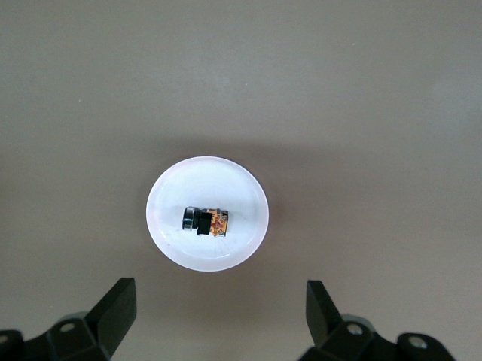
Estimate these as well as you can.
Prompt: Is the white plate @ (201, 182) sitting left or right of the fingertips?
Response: It's left for the white plate @ (201, 182).

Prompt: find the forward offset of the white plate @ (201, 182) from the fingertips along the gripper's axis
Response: Something like 28.3 centimeters.

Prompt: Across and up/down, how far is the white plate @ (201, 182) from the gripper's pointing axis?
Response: It's 4.9 centimeters to the left and 2.6 centimeters up in the gripper's frame.

